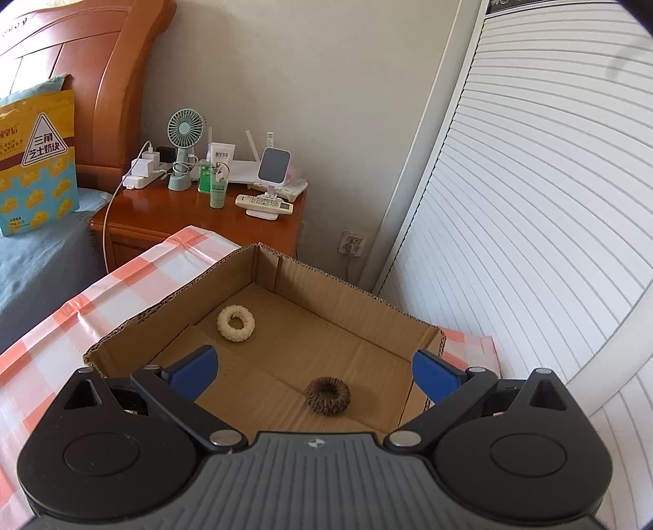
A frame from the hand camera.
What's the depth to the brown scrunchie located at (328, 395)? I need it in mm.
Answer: The depth is 274 millimetres.
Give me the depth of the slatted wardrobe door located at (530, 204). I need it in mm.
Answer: That's 393 millimetres.
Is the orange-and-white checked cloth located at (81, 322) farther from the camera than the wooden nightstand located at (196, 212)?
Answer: Nope.
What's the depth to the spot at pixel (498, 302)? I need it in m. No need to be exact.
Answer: It's about 0.45 metres away.
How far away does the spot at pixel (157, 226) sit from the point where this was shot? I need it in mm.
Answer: Maybe 573 millimetres.
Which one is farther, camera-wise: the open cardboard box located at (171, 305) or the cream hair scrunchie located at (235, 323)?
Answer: The cream hair scrunchie.
